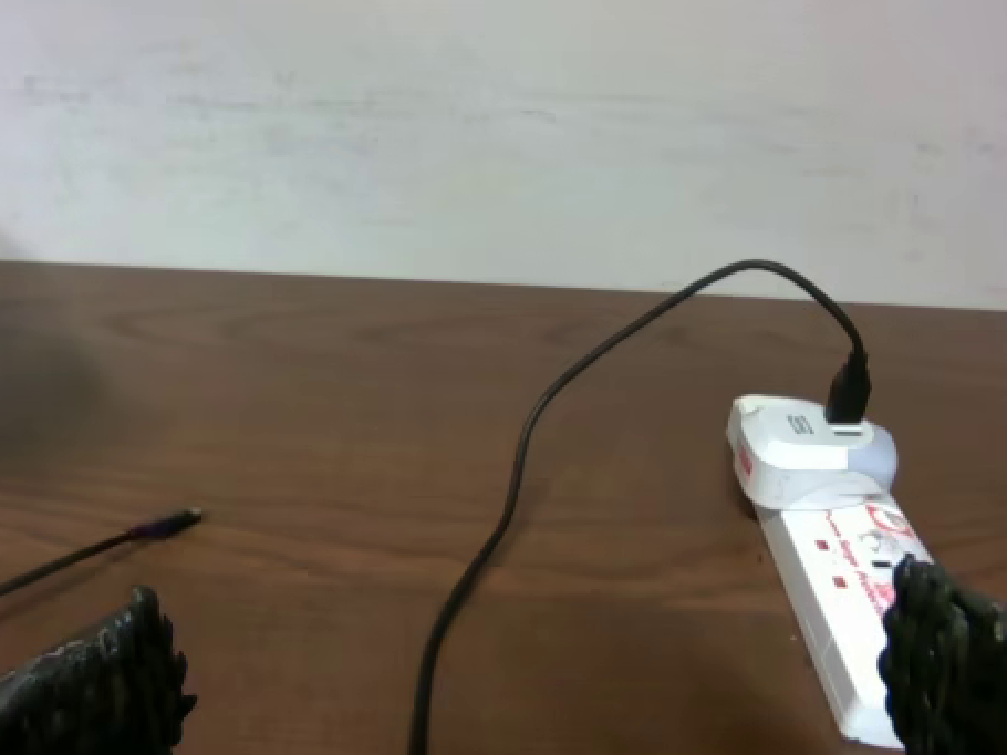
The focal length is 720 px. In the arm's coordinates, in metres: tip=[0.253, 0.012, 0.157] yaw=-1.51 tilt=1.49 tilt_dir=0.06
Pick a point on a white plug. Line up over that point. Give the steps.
White plug: pixel (813, 466)
Spot straight below the gripper: below the image
Gap right in the image ≈ 0.139 m
Gap up in the image ≈ 0.202 m
Image right, in the arm's axes = (cos(yaw), sin(yaw)) = (cos(-1.51), sin(-1.51)) = (0.061, -0.998)
Image up, in the arm's axes = (-sin(yaw), cos(yaw)) = (0.998, 0.061)
Move = gap right · image right + gap up · image up = 0.139 · (0.061, -0.998) + 0.202 · (0.998, 0.061) = (0.210, -0.126) m
Goal = tip + move = (0.253, 0.012) + (0.210, -0.126) = (0.463, -0.114) m
Distance to move = √(0.210² + (-0.126)²) = 0.245 m
Lined up already (within 0.02 m)? 0.245 ≥ 0.02, so no
